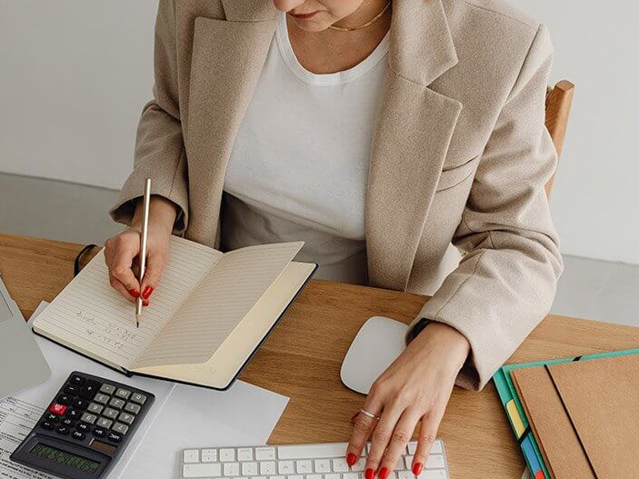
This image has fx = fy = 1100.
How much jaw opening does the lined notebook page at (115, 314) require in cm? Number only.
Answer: 12
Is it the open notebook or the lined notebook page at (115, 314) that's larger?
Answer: open notebook
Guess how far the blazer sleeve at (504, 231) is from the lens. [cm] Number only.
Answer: 125
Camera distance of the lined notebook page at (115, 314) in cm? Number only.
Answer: 123
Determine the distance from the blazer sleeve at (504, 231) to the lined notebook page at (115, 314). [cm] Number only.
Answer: 45
